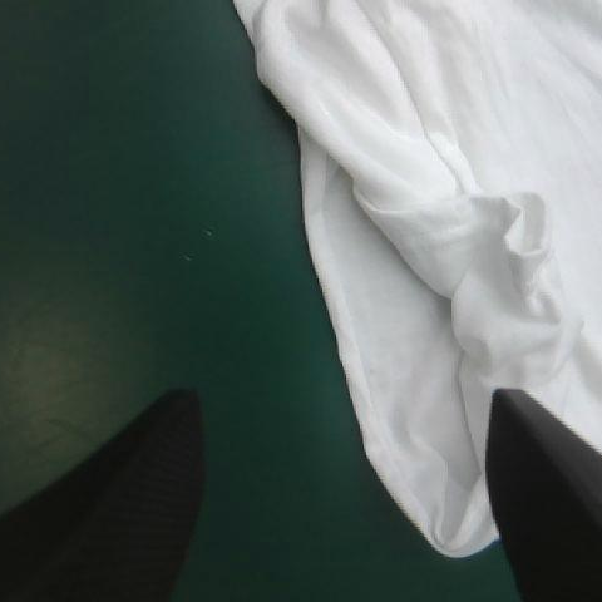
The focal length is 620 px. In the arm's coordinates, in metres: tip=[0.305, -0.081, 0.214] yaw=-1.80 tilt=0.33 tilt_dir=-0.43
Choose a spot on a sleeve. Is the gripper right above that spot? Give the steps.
Sleeve: at (373, 75)
Spot straight below the gripper: (326, 333)
Error right in the image ≈ 0.022 m
Error up in the image ≈ 0.104 m
Image right, in the arm's axes = (cos(yaw), sin(yaw)) = (cos(-1.80), sin(-1.80)) = (-0.227, -0.974)
Image up, in the arm's axes = (-sin(yaw), cos(yaw)) = (0.974, -0.227)
Move = error right * image right + error up * image up = 0.022 * (-0.227, -0.974) + 0.104 * (0.974, -0.227) = (0.096, -0.045) m
Goal = tip + move = (0.305, -0.081) + (0.096, -0.045) = (0.401, -0.126) m
Distance to move = sqrt(0.096^2 + (-0.045)^2) = 0.106 m
Lined up (within 0.02 m)? 0.106 >= 0.02, so no
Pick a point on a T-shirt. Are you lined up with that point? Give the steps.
T-shirt: at (527, 168)
Spot straight below the gripper: (326, 333)
Error right in the image ≈ 0.085 m
Error up in the image ≈ 0.066 m
Image right, in the arm's axes = (cos(yaw), sin(yaw)) = (cos(-1.80), sin(-1.80)) = (-0.227, -0.974)
Image up, in the arm's axes = (-sin(yaw), cos(yaw)) = (0.974, -0.227)
Move = error right * image right + error up * image up = 0.085 * (-0.227, -0.974) + 0.066 * (0.974, -0.227) = (0.045, -0.098) m
Goal = tip + move = (0.305, -0.081) + (0.045, -0.098) = (0.350, -0.179) m
Distance to move = sqrt(0.045^2 + (-0.098)^2) = 0.108 m
Lined up (within 0.02 m)? 0.108 >= 0.02, so no
